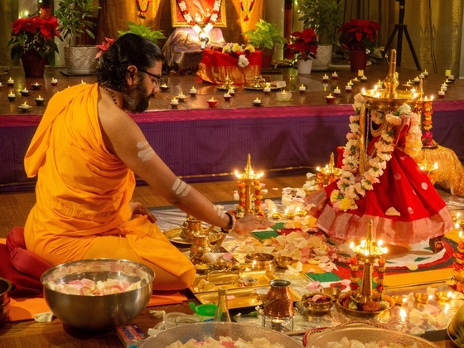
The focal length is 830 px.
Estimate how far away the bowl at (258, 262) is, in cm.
305.4
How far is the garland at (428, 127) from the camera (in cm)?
425.0
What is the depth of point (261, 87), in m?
5.409
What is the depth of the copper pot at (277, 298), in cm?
253.1
